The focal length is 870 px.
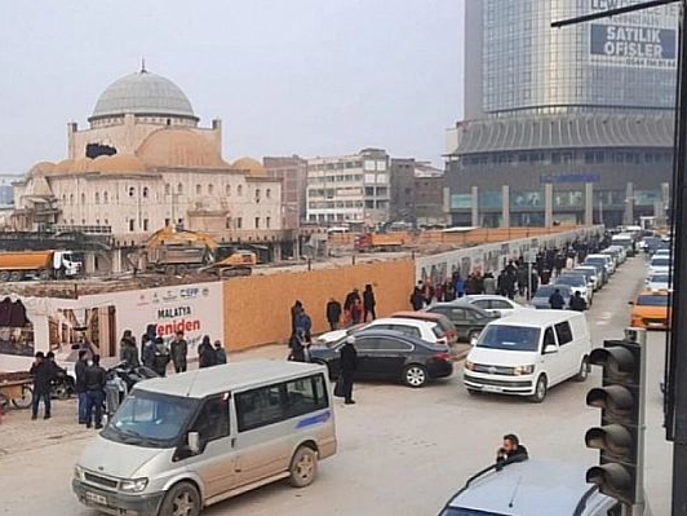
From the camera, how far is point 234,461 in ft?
34.9

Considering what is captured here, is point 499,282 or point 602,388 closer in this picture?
point 602,388

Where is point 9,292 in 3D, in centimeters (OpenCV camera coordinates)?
(-911, 95, 2380)

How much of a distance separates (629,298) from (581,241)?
27.9 metres

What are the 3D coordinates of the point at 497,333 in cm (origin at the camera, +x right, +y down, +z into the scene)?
(318, 154, 1803)

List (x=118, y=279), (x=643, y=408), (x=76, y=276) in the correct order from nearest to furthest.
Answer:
(x=643, y=408) < (x=118, y=279) < (x=76, y=276)

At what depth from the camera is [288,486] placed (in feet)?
38.8

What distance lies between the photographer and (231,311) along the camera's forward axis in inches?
922

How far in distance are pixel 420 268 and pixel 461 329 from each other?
27.9 ft

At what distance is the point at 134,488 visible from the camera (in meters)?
9.64

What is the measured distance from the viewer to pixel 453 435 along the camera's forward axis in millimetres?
14712

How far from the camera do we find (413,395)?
60.3ft

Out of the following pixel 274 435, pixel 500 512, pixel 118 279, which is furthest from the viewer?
pixel 118 279

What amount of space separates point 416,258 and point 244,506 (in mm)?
23602

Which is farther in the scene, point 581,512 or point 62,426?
point 62,426

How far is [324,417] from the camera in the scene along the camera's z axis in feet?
39.5

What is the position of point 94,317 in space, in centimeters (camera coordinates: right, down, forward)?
(-564, 135, 1978)

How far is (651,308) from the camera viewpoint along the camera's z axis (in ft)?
83.9

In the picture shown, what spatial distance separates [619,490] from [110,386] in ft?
41.5

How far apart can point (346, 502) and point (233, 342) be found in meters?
12.8

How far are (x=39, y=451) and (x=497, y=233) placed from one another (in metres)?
62.4

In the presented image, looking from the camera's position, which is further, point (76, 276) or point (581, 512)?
point (76, 276)

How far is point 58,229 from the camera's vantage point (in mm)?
79648
